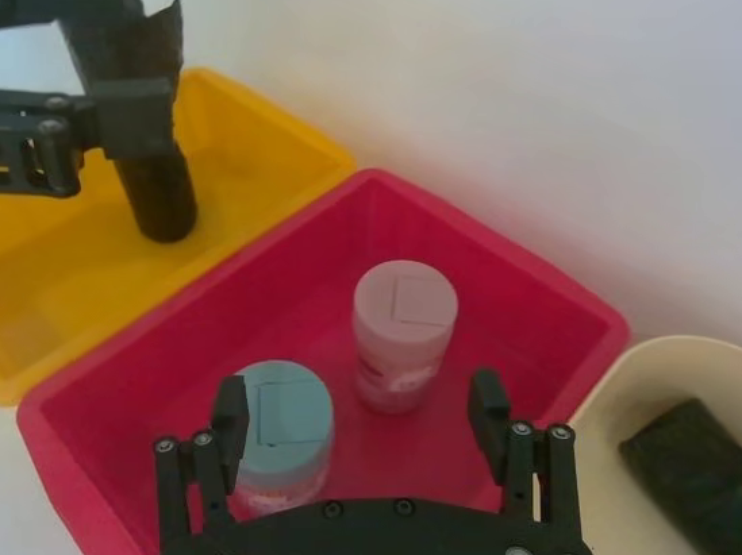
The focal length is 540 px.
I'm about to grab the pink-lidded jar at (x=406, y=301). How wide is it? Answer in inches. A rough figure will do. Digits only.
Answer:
2
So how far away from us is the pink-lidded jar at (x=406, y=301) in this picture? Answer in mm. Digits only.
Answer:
257
